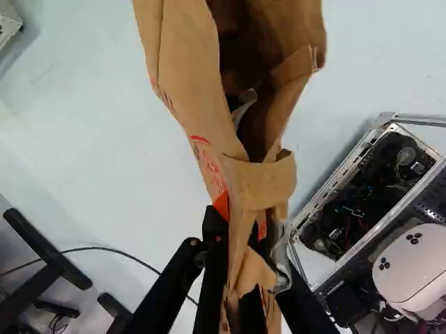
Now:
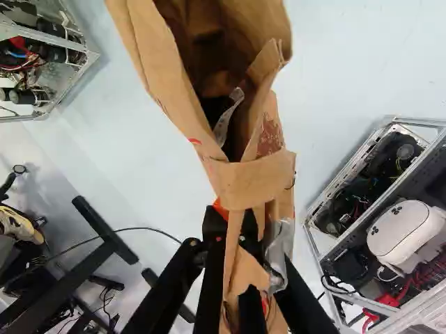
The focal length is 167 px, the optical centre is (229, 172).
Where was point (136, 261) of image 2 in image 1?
[89, 286]
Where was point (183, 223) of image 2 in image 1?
[145, 240]
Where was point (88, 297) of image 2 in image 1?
[39, 325]
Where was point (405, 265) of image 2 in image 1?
[425, 311]
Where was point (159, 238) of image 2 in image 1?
[118, 259]
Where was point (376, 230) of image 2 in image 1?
[387, 264]
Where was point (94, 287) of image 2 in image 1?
[43, 314]
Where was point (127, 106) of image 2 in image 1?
[62, 92]
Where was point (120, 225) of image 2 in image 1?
[67, 245]
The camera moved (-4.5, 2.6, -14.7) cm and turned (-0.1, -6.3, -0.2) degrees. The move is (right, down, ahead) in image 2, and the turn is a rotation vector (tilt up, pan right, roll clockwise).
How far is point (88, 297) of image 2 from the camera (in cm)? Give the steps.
Match in image 1: (39, 325)
Lens distortion: too large to triangulate
Depth by eye ≈ 148.5 cm
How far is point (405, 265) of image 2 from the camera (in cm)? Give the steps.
Match in image 1: (425, 311)
Lens distortion: too large to triangulate
Depth by eye ≈ 37.2 cm
